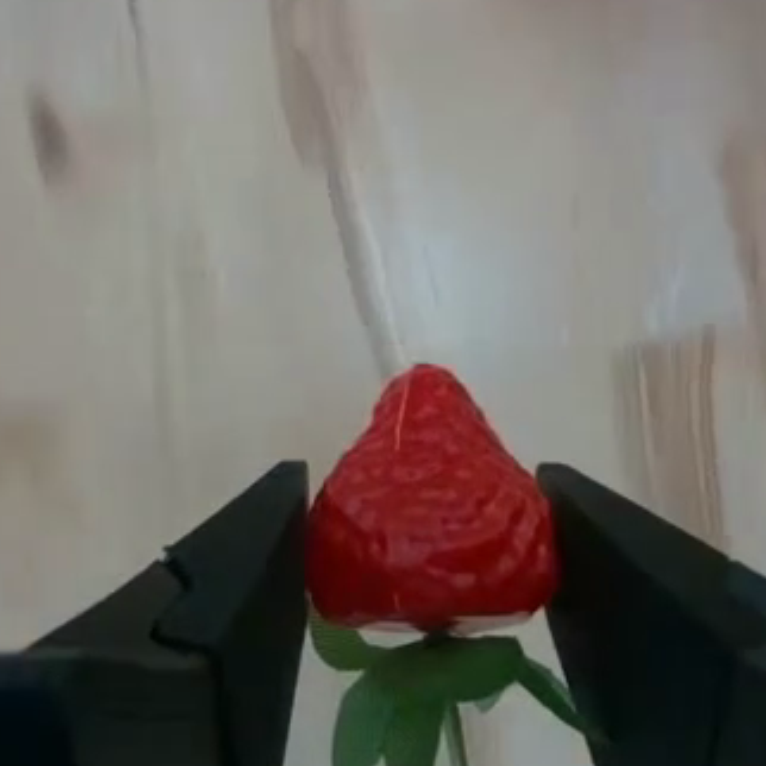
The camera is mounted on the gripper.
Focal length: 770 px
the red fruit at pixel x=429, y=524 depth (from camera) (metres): 0.088
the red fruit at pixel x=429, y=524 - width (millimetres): 28
